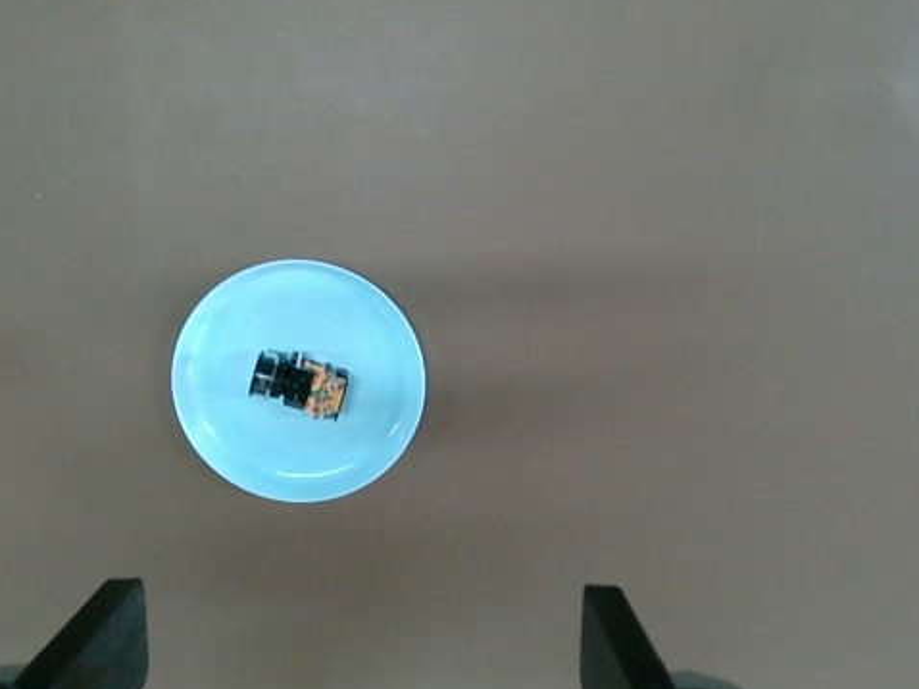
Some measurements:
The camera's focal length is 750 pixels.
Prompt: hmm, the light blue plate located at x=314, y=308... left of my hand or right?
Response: Left

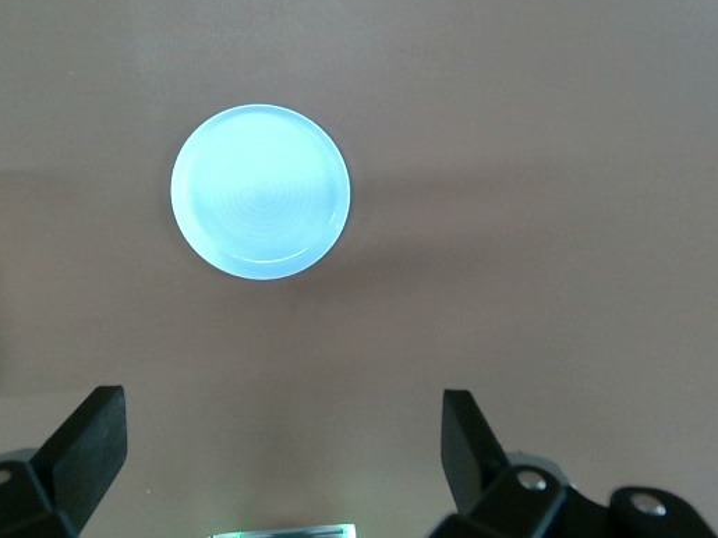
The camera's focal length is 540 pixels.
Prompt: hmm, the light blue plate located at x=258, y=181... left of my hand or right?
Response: Left

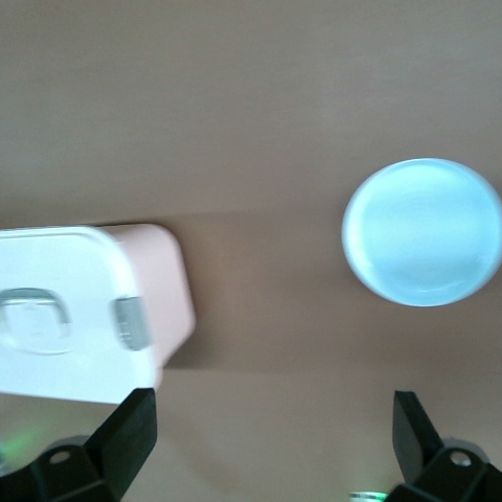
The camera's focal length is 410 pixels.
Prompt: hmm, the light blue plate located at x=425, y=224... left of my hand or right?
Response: Right

